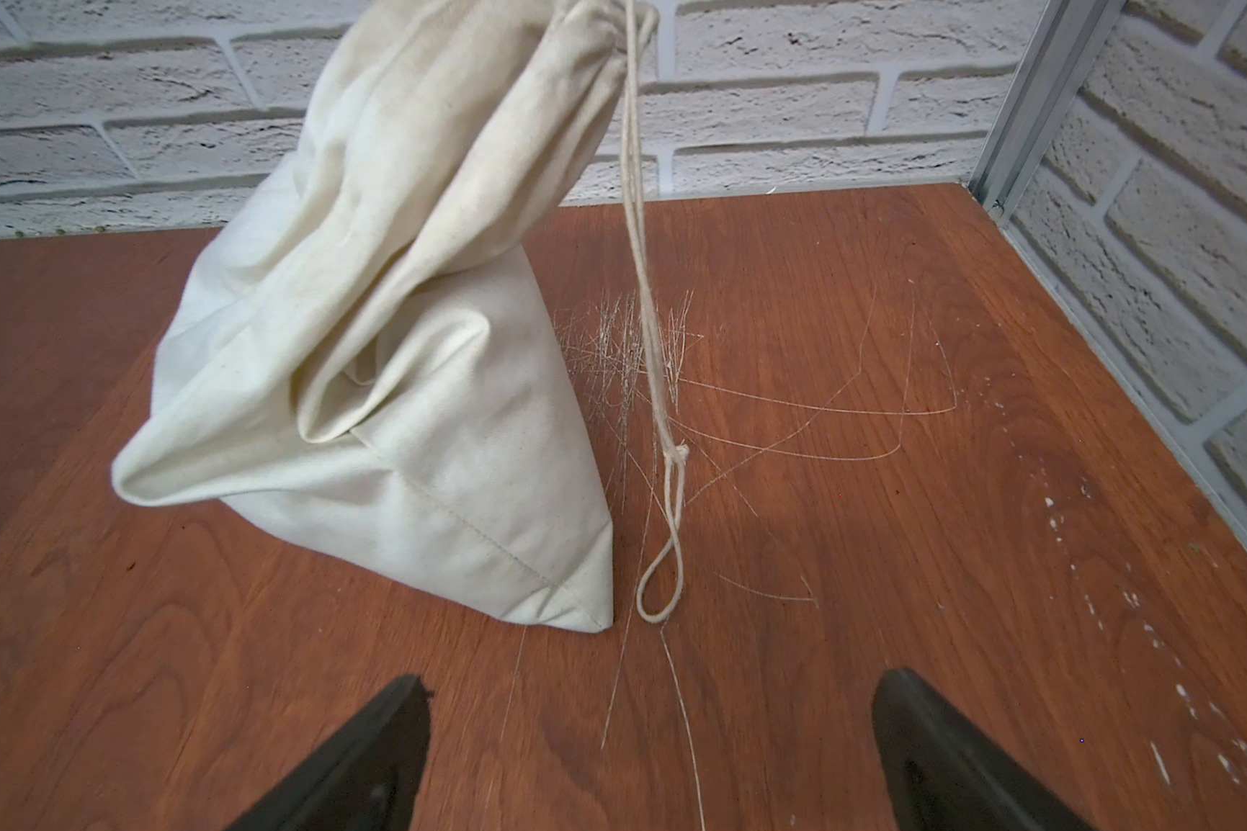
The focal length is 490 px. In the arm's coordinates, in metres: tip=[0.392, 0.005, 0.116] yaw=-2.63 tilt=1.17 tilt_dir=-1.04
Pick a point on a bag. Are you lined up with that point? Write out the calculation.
Bag: at (366, 406)
Spot straight below the gripper: (675, 779)
Offset right in the picture ≈ -0.083 m
Offset up in the picture ≈ 0.068 m
Picture right, in the arm's axes = (cos(yaw), sin(yaw)) = (cos(-2.63), sin(-2.63)) = (-0.872, -0.490)
Picture up, in the arm's axes = (-sin(yaw), cos(yaw)) = (0.490, -0.872)
Move = offset right × picture right + offset up × picture up = -0.083 × (-0.872, -0.490) + 0.068 × (0.490, -0.872) = (0.106, -0.019) m
New position = tip + move = (0.392, 0.005) + (0.106, -0.019) = (0.498, -0.014) m
Distance to move = √(0.106² + (-0.019)²) = 0.108 m
Lined up (within 0.02 m)? 0.108 ≥ 0.02, so no
